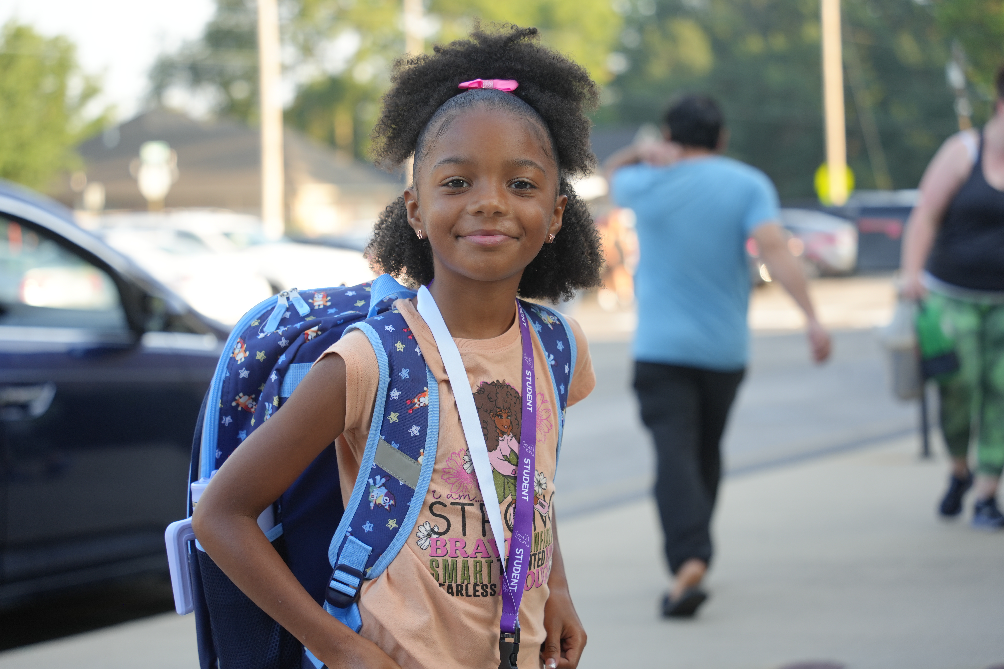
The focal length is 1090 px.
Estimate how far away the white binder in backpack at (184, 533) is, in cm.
182.8
